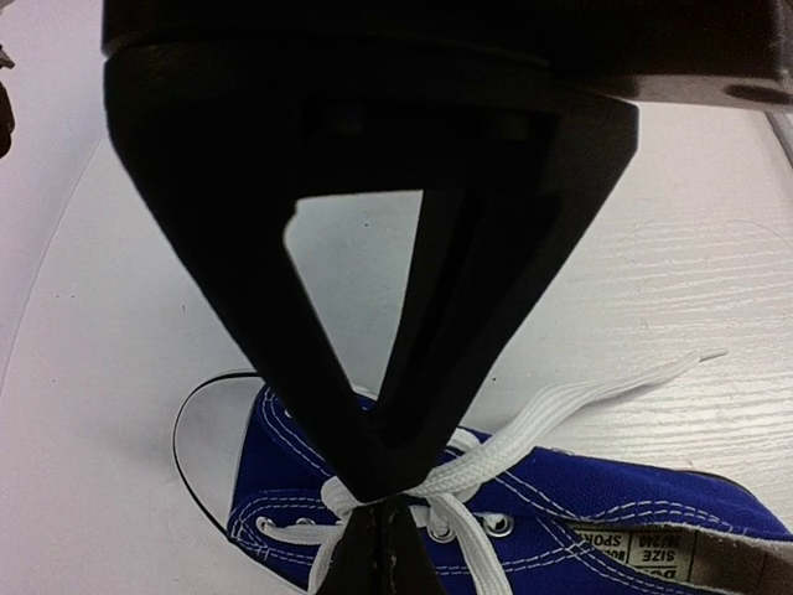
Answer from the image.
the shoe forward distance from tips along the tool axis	6mm.
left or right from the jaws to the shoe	Right.
